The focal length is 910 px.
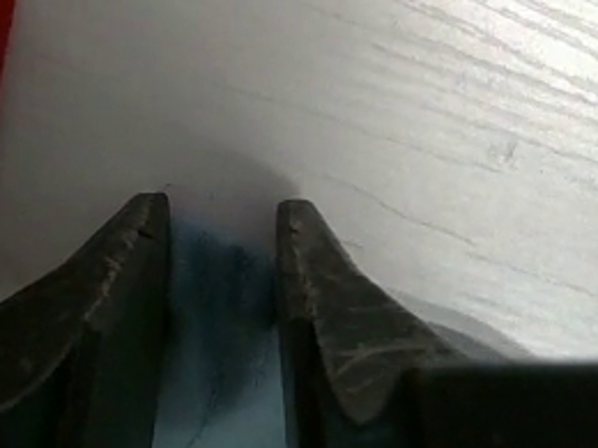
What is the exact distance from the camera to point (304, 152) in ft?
0.493

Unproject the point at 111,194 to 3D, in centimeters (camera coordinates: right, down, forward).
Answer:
(-3.2, -0.5, 15.2)

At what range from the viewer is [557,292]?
0.159m

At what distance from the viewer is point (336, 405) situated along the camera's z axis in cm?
6.8

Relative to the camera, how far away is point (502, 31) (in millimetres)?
145

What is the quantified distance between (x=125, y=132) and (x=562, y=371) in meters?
0.121

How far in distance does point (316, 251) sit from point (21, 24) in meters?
0.065

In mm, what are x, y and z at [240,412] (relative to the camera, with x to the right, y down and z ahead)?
(-10, 32, 160)

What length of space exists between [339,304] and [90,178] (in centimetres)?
6.8

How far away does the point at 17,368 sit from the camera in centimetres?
8.0

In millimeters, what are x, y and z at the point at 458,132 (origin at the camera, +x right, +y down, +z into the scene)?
(26, -15, 150)

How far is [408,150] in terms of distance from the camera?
0.150m

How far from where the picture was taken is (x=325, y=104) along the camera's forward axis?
14.8 centimetres

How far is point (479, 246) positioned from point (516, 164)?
0.015 metres

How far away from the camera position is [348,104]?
0.148 m

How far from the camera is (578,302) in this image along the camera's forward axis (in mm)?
159
